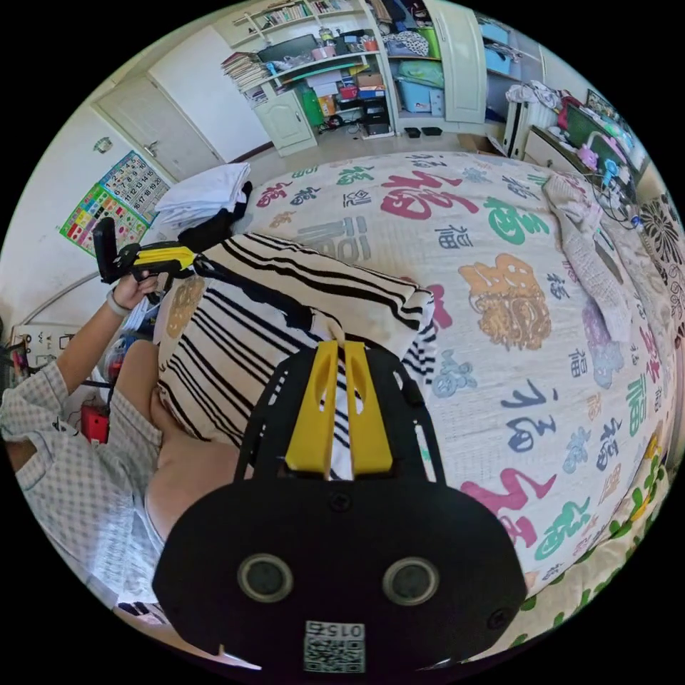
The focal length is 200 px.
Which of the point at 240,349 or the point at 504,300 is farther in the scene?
the point at 240,349

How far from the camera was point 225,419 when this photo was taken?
30.9cm

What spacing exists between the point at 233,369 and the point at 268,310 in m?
0.121

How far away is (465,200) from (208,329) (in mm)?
600

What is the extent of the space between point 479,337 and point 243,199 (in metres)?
0.638

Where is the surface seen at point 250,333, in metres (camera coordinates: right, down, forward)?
(-0.164, -0.025, 0.331)

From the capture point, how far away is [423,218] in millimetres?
311

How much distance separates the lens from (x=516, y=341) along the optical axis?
0.225 meters

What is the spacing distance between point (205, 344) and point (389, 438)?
16.82 inches

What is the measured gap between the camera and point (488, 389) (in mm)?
221

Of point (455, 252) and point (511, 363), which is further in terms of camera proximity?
point (455, 252)

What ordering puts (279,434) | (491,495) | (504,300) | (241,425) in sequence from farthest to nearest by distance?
(241,425) > (504,300) > (491,495) > (279,434)

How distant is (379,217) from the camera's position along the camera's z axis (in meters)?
0.334

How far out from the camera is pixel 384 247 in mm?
314

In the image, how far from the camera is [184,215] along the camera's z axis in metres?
0.390

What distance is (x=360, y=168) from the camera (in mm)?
398

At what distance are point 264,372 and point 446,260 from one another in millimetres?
346

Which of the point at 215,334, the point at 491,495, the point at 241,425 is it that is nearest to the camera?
the point at 491,495

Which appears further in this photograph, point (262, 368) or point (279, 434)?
point (262, 368)

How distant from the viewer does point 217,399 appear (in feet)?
1.051

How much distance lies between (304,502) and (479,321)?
0.298 metres

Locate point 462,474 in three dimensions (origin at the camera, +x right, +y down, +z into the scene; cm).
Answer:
(15.4, 16.4, 20.1)

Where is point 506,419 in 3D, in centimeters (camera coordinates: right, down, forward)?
(21.7, 9.5, 20.4)
